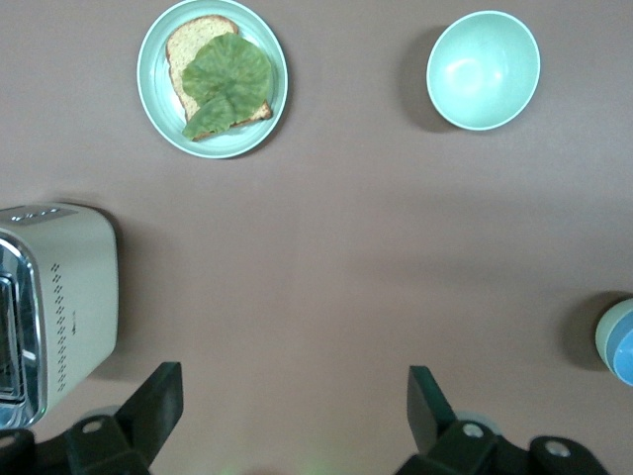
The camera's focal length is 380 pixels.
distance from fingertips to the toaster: 41 centimeters
